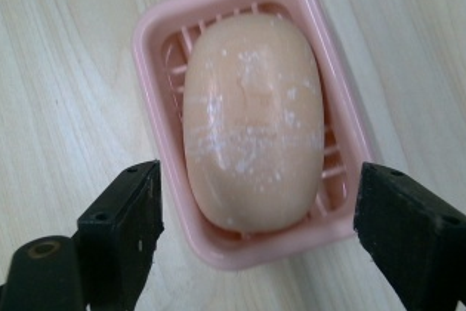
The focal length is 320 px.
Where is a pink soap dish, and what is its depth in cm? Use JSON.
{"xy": [172, 24], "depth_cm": 14.2}
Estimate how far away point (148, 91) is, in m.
0.139
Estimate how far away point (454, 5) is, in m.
0.164
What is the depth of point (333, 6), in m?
0.169
